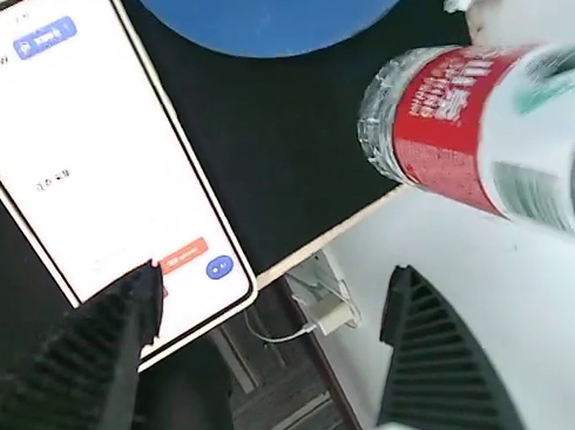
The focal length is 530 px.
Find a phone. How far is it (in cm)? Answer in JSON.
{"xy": [67, 135], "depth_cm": 21.1}
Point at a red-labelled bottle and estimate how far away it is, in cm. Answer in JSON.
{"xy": [484, 135], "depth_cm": 17.9}
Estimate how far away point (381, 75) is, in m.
0.253
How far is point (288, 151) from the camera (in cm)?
25.5
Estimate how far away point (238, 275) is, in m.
0.251
